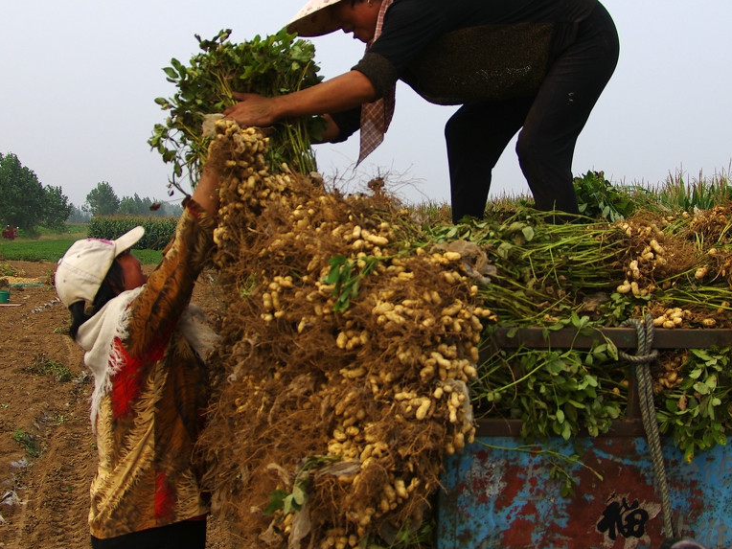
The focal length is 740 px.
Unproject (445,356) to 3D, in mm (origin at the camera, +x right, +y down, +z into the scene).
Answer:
(199, 210, 1937)

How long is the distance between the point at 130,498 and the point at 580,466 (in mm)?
1631

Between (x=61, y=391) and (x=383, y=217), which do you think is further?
(x=61, y=391)

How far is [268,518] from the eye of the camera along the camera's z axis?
7.46 ft

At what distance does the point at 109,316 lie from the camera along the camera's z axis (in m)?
2.78

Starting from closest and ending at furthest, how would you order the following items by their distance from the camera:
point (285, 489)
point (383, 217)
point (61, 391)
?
point (285, 489), point (383, 217), point (61, 391)

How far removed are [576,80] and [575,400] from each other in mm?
1511

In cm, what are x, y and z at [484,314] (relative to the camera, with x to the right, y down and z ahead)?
(32, 11, 204)

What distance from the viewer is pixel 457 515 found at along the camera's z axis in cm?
213

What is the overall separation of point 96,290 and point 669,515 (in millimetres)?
2103

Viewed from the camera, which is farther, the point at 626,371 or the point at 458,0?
the point at 458,0

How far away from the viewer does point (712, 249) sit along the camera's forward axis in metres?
2.50

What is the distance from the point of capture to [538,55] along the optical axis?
3.14 meters

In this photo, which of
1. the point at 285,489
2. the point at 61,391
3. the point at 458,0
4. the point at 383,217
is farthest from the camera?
the point at 61,391

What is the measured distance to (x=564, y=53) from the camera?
3152mm

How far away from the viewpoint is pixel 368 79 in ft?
8.74

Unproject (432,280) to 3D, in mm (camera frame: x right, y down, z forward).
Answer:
(175, 14, 2008)

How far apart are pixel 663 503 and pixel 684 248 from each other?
827 millimetres

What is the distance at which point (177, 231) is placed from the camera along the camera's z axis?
2.62 m

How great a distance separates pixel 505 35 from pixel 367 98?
759 mm

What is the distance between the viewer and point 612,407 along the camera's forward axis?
2.21m

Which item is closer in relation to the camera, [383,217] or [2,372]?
[383,217]

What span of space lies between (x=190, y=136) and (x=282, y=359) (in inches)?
41.7
